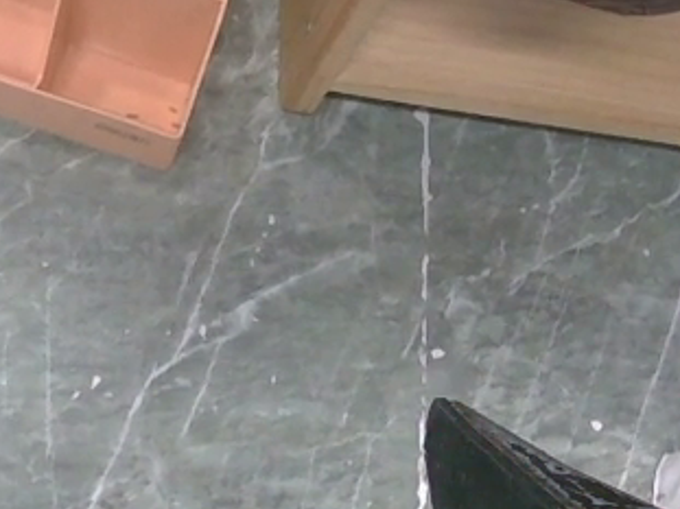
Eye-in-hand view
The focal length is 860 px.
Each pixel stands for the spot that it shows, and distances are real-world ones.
range the spot at <394, 193> to the spot at <114, 162>: 17.6cm.
the spot at <127, 51> camera range: 50.6cm.
Euclidean distance the spot at <127, 51> to the spot at <471, 36>: 20.4cm.
the spot at <471, 36> depth (from camera): 53.1cm.
nearest pick (the spot at <248, 64>, the spot at <237, 413>): The spot at <237, 413>.
the spot at <114, 162> camera depth: 49.7cm.
camera range to the spot at <270, 27>: 56.6cm.
